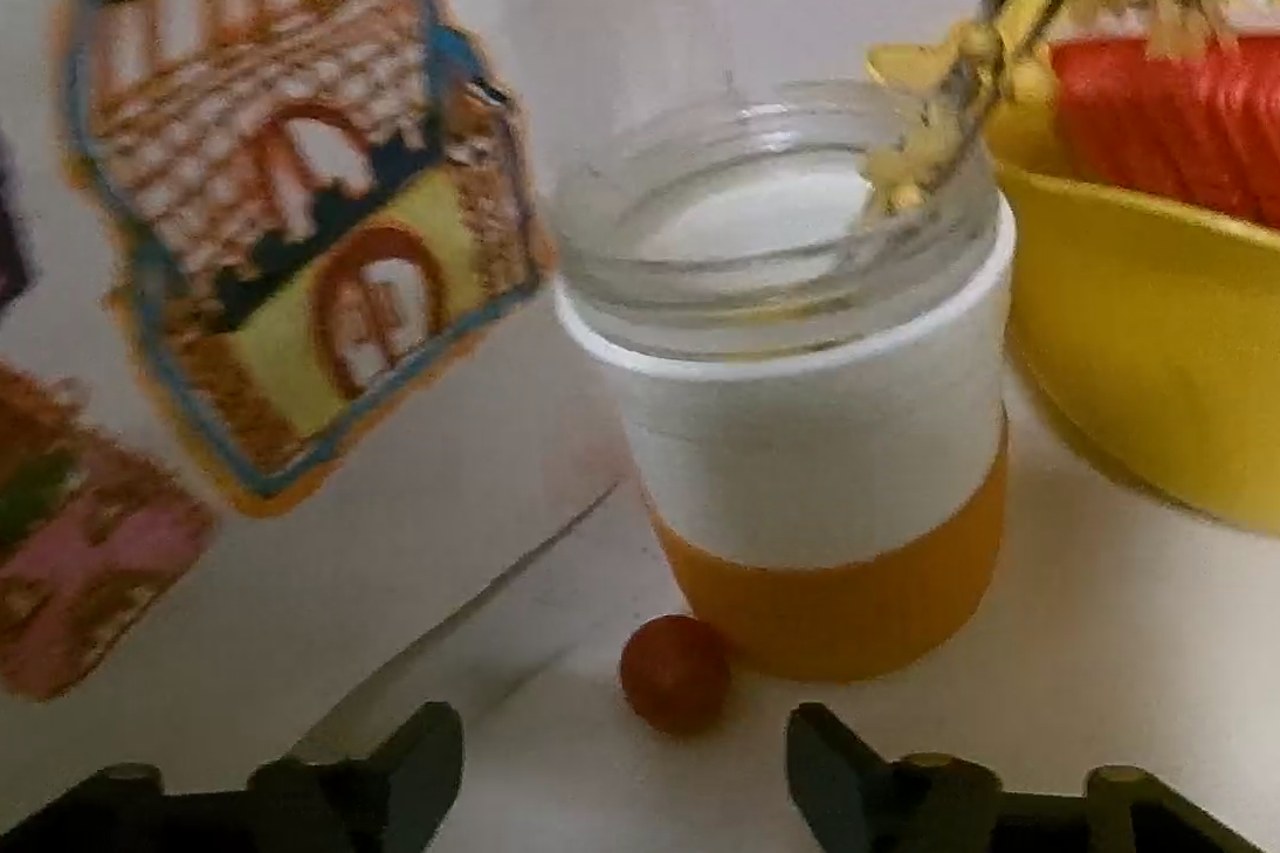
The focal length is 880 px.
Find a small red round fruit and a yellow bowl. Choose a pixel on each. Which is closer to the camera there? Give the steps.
Small red round fruit: at (673, 668), depth ≈ 18.5 cm
Yellow bowl: at (1278, 389), depth ≈ 12.5 cm
Comparison: 12.5 < 18.5
Closer: yellow bowl
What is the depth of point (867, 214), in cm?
12.9
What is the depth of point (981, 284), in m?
0.13
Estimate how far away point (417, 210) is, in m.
0.15
